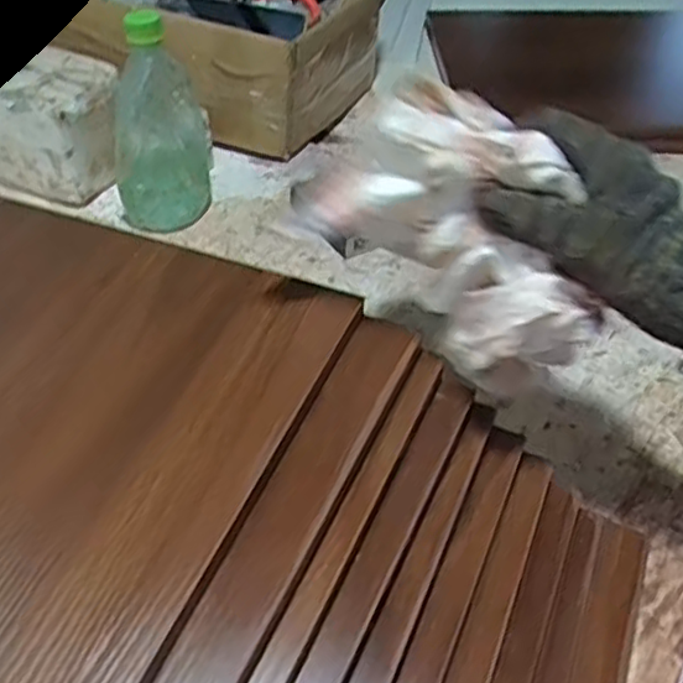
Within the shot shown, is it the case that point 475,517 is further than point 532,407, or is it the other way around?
point 532,407

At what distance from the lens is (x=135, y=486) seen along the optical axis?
0.361m

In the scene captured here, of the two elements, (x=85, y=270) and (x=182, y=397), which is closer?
(x=182, y=397)

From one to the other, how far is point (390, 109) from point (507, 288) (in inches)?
4.74

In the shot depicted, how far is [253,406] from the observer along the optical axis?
0.400 metres

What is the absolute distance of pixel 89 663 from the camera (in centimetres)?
30.0

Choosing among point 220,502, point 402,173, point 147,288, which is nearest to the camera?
point 220,502

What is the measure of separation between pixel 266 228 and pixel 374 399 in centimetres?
35.5

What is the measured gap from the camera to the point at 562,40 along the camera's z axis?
986mm

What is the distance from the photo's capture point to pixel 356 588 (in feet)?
1.220

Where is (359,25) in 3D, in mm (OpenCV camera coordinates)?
(21, -366, 898)

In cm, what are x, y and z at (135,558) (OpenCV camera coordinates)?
(-8.9, 9.4, 33.3)

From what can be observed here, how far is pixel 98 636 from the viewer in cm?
30.8

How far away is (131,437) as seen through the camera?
0.382 meters

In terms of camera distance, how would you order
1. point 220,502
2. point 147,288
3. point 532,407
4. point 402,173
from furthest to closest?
point 532,407 > point 147,288 > point 402,173 > point 220,502

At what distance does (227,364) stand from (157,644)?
0.154 m

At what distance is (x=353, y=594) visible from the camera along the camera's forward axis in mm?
369

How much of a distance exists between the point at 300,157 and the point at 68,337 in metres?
0.480

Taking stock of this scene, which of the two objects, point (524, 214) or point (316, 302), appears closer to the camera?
point (524, 214)

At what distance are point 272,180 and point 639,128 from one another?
53.9 centimetres

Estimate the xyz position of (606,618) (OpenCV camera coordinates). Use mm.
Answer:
(154, 161, 454)

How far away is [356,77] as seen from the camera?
96.1 centimetres

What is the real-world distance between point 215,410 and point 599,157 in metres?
0.228
